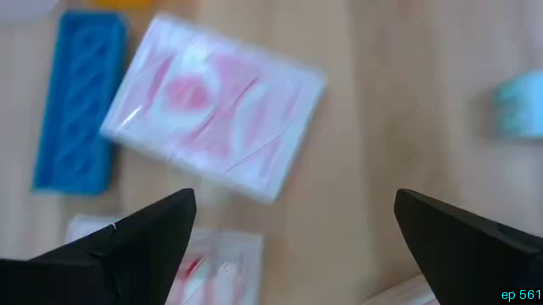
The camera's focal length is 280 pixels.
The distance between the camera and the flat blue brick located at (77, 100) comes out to 141 mm.
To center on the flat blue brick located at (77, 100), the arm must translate left.
